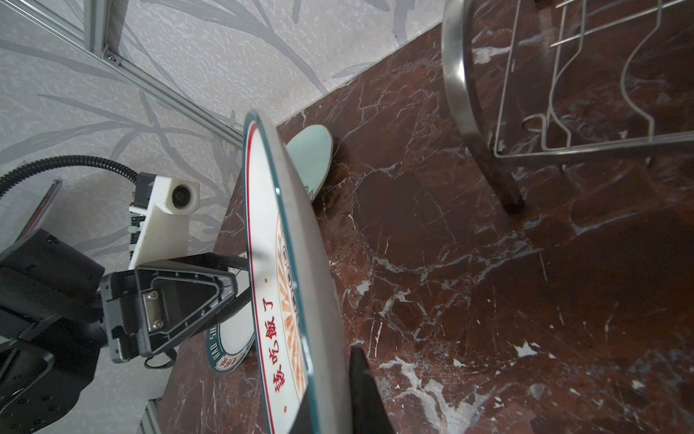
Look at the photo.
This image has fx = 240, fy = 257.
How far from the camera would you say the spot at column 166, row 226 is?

Approximately 22.9 centimetres

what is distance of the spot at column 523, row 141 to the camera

Approximately 22.7 centimetres

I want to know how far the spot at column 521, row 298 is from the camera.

Approximately 18.9 centimetres

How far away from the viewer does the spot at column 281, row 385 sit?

Approximately 17.7 centimetres

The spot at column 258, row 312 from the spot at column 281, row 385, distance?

Approximately 6.0 centimetres

